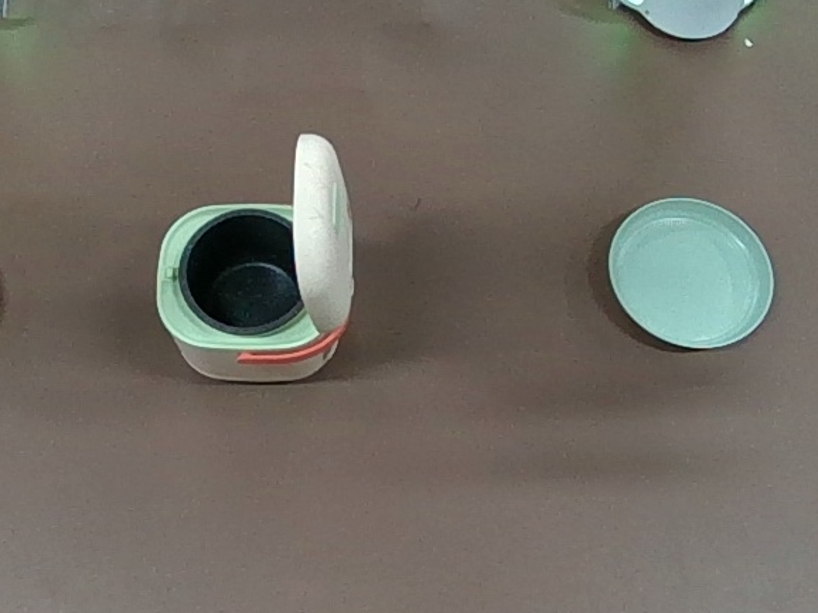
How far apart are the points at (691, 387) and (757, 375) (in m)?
0.08
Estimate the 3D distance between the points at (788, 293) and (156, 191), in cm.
80.0
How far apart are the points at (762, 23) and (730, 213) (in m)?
0.31
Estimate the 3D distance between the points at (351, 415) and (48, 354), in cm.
37.7
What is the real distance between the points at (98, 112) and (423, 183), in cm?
44.8
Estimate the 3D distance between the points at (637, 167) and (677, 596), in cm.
53.6
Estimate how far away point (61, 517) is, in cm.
106.9
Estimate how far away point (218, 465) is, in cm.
108.5
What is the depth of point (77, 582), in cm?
104.4
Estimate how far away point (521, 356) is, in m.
1.12
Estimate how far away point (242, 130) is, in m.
1.23
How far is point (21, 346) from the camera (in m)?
1.14
